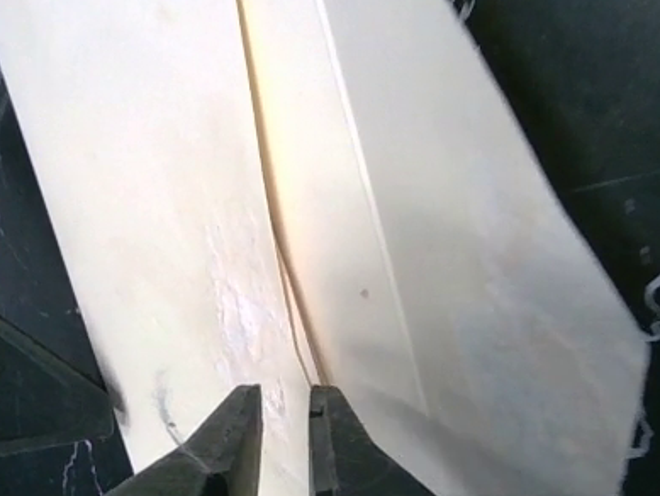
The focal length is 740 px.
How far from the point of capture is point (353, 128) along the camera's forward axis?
0.158 metres

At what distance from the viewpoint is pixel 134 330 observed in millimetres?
210

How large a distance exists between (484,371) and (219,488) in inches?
3.09

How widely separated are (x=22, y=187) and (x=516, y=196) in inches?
6.15

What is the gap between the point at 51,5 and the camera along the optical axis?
0.660 ft

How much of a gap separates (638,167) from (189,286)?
11.4 cm

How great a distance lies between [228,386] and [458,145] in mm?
91

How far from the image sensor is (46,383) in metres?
0.204

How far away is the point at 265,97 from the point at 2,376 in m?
0.106

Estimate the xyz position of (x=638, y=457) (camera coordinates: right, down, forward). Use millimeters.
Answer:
(60, 41, 141)

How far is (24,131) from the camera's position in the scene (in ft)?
0.719

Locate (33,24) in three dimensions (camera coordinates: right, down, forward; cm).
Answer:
(-8.2, -6.1, 20.7)

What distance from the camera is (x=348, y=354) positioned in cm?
17.1

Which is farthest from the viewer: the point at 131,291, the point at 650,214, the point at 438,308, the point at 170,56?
the point at 131,291

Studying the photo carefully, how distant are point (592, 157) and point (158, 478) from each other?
0.093 m

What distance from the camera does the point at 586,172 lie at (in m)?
0.136

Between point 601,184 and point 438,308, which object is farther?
point 438,308

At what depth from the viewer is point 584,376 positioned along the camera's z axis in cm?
14.2

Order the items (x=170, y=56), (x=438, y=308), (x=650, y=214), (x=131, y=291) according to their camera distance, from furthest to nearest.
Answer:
(x=131, y=291) → (x=170, y=56) → (x=438, y=308) → (x=650, y=214)

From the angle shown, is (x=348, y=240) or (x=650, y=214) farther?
(x=348, y=240)

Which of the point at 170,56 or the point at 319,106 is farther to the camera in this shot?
the point at 170,56

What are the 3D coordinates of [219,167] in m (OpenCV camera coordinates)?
(-0.027, -0.019, 0.180)

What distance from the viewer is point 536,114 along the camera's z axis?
0.138m
